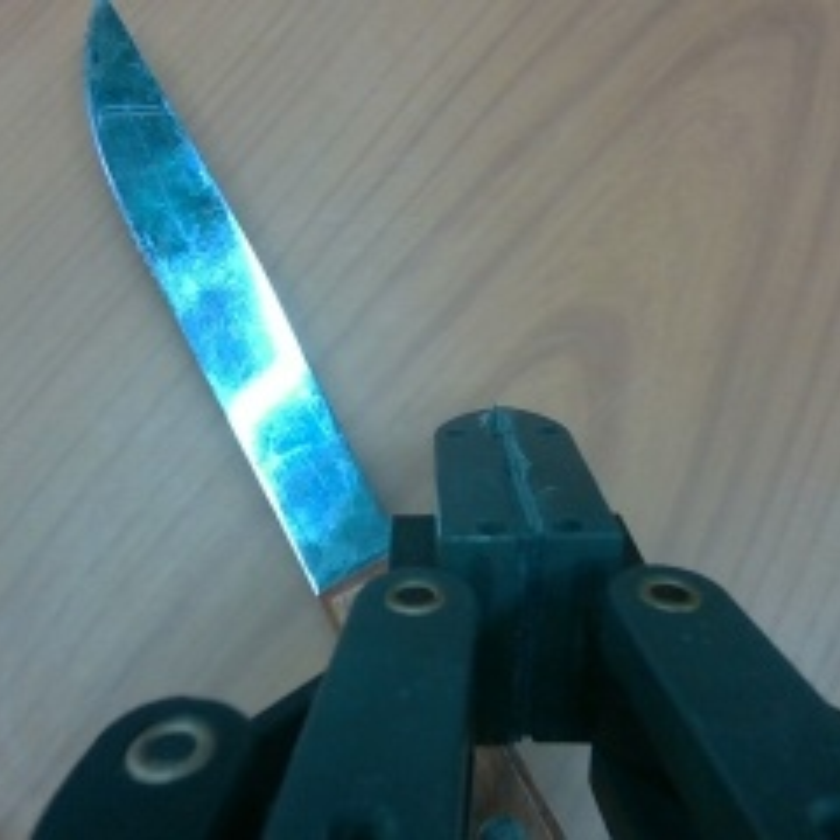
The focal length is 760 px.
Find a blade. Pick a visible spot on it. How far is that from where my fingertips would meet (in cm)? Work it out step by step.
Where the fingertips would meet: pixel (499, 470), depth ≈ 11.4 cm
Blade: pixel (222, 316), depth ≈ 12.1 cm
Forward = object depth - fingertip depth = 12.1 - 11.4 = 0.7 cm
Right of the fingertips ≈ -4.3 cm
Down from the fingertips ≈ -2.4 cm
Total distance = √(forward² + right² + down²) = √(0.7² + (-4.3)² + (-2.4)²) = 5.0 cm
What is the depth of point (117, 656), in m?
0.107
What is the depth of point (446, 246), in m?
0.135
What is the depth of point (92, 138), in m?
0.136
